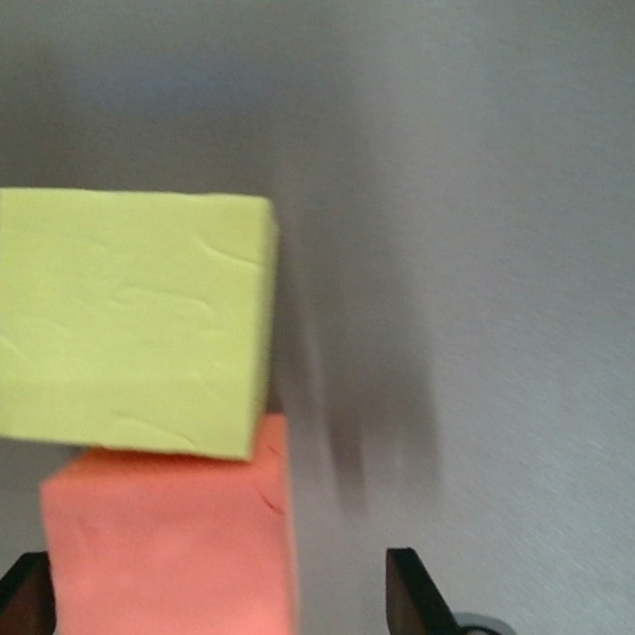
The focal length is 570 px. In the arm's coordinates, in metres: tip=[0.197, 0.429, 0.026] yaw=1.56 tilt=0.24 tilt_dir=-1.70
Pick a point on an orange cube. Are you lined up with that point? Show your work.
Orange cube: at (175, 577)
Spot straight below the gripper: (221, 557)
Offset right in the image ≈ 0.000 m
Offset up in the image ≈ 0.010 m, after correcting for the viewing angle (in raw pixels, the point is below the landing spot)
Image right, in the arm's axes = (cos(yaw), sin(yaw)) = (cos(1.56), sin(1.56)) = (0.011, 1.000)
Image up, in the arm's axes = (-sin(yaw), cos(yaw)) = (-1.000, 0.011)
Move = offset right × image right + offset up × image up = 0.000 × (0.011, 1.000) + 0.010 × (-1.000, 0.011) = (-0.010, 0.000) m
Goal = tip + move = (0.197, 0.429) + (-0.010, 0.000) = (0.187, 0.429) m
Distance to move = √((-0.010)² + 0.000²) = 0.010 m
Lined up (within 0.02 m)? 0.010 < 0.02, so yes
